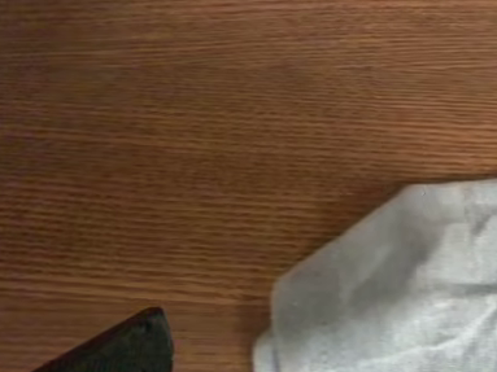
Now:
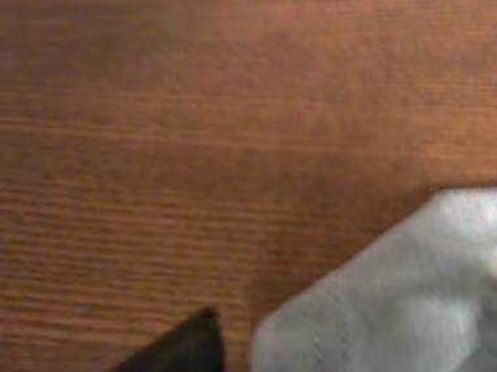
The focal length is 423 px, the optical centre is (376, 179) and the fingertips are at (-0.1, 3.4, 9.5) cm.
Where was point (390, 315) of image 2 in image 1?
[372, 272]
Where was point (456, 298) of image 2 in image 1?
[419, 262]
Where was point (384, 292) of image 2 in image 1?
[366, 257]
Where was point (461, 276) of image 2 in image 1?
[422, 246]
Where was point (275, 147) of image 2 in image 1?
[284, 151]
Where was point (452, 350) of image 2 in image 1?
[416, 300]
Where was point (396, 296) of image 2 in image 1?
[375, 260]
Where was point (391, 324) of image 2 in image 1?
[371, 280]
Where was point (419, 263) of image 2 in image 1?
[391, 237]
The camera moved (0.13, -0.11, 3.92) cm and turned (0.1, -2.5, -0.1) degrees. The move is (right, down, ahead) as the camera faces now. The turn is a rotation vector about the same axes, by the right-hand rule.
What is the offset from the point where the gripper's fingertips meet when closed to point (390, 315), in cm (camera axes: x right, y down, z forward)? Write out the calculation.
In image 1: (372, 272)
Lens distortion: small
Corrected for the turn = (372, 272) rotated by (-0.1, 2.5, 0.1) degrees = (390, 273)
Shift in y = 273 - 315 = -42 px
Pixels from centre = 273 - 179 = 94 px
Depth = (focal length * move down - pixels from centre * move ahead) / shift = (423 * (-0.11) - 94 * 3.92) / (-42) = (-46.53 - 368.48) / (-42) = -415.01 / (-42) = 9.9 cm
Right of the camera = (x - centre x) * depth / focal length = (390 - 376) * 9.9 / 423 = 0.3 cm
Down from the camera = (y - centre y) * depth / focal length = (315 - 179) * 9.9 / 423 = 3.2 cm
From the fingertips = (right, down, depth) - fingertips = (0.3, 3.2, 9.9) - (-0.1, 3.4, 9.5) = (0.4, -0.2, 0.4) cm
Is that point where the fingertips would close? yes
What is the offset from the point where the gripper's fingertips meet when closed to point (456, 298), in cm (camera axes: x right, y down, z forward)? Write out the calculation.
In image 1: (419, 262)
Lens distortion: small
Corrected for the turn = (419, 262) rotated by (-0.1, 2.5, 0.1) degrees = (438, 263)
Shift in y = 263 - 298 = -35 px
Pixels from centre = 263 - 179 = 84 px
Depth = (focal length * move down - pixels from centre * move ahead) / shift = (423 * (-0.11) - 84 * 3.92) / (-35) = (-46.53 - 329.28) / (-35) = -375.81 / (-35) = 10.7 cm
Right of the camera = (x - centre x) * depth / focal length = (456 - 376) * 10.7 / 423 = 2.0 cm
Down from the camera = (y - centre y) * depth / focal length = (298 - 179) * 10.7 / 423 = 3.0 cm
From the fingertips = (right, down, depth) - fingertips = (2.0, 3.0, 10.7) - (-0.1, 3.4, 9.5) = (2.1, -0.4, 1.2) cm
Is that point where the fingertips would close? maybe
